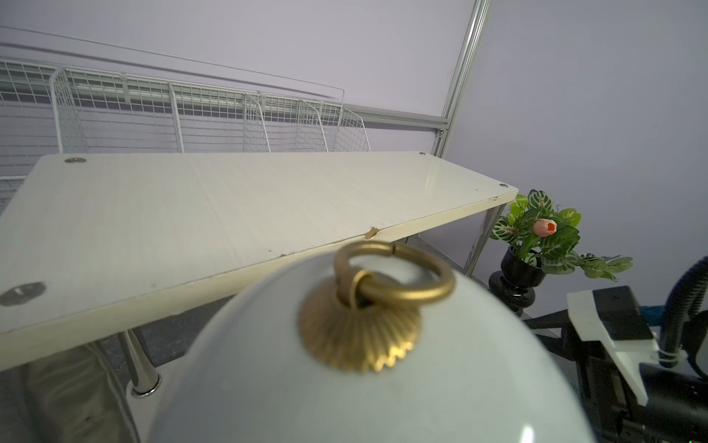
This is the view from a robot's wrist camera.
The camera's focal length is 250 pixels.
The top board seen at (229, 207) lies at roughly 7 inches from the camera.
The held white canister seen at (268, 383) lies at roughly 2 inches from the camera.
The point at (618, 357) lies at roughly 8 inches from the camera.
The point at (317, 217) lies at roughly 8 inches from the camera.
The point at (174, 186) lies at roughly 8 inches from the camera.
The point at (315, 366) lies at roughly 2 inches from the camera.
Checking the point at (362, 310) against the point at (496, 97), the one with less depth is the point at (362, 310).
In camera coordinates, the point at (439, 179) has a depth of 14 inches.
